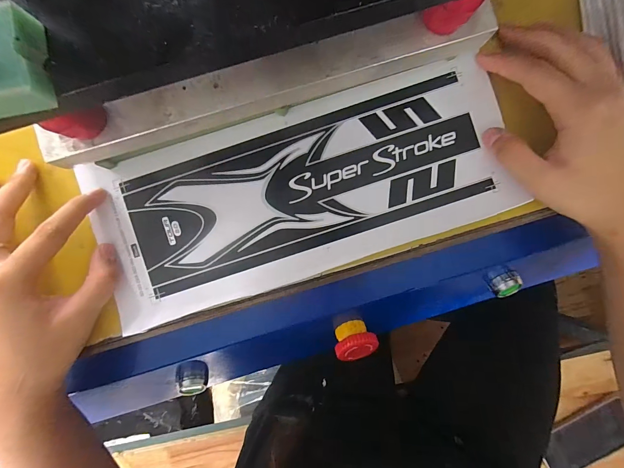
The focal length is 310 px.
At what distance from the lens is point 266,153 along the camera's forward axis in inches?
9.14

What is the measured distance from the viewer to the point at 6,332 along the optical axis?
18.6 centimetres

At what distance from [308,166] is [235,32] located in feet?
0.33

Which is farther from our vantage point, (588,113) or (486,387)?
(486,387)

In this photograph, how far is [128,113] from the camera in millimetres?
190

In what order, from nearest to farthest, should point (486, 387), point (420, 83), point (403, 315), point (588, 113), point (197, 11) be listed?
point (197, 11) → point (588, 113) → point (420, 83) → point (403, 315) → point (486, 387)

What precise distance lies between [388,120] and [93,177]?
0.726 feet

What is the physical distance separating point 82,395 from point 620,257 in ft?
1.46

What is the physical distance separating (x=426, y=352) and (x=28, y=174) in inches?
21.18

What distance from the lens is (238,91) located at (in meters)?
0.20

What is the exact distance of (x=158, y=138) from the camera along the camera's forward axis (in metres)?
0.20

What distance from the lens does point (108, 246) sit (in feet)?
0.72

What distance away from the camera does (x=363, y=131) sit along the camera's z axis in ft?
0.76

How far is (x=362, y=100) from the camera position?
231 millimetres

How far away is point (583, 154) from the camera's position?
0.20 meters

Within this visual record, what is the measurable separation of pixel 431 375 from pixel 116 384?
0.43 m

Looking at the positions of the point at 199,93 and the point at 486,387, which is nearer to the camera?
the point at 199,93

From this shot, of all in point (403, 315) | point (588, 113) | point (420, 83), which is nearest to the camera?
point (588, 113)

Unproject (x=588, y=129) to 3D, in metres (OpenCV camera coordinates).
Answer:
(0.175, -0.066, 0.193)

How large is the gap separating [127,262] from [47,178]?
0.296 ft

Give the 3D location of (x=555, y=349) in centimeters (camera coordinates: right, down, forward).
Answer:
(36.5, 17.3, 45.9)

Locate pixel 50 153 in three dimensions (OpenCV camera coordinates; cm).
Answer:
(-16.1, -4.9, 18.8)

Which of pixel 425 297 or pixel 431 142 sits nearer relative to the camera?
pixel 431 142
